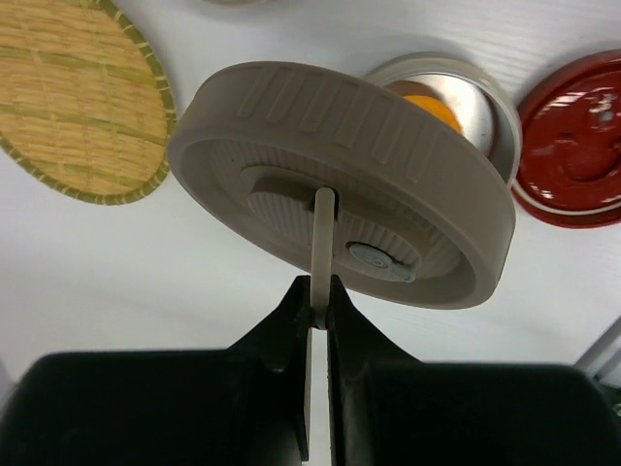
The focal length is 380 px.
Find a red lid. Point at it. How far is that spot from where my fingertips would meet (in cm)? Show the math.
Where the fingertips would meet: pixel (317, 282), depth ≈ 14.9 cm
Red lid: pixel (568, 184), depth ≈ 26.5 cm
Forward = object depth − fingertip depth = 26.5 − 14.9 = 11.6 cm
Right of the fingertips ≈ 17.8 cm
Down from the fingertips ≈ -5.4 cm
Distance = √(forward² + right² + down²) = √(11.6² + 17.8² + (-5.4)²) = 21.9 cm
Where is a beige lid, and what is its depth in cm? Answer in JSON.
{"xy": [270, 131], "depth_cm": 8.3}
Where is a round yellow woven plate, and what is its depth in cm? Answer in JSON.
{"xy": [87, 107], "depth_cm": 30.1}
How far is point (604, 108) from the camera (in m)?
0.237
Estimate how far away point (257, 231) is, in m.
0.174
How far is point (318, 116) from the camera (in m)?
0.082
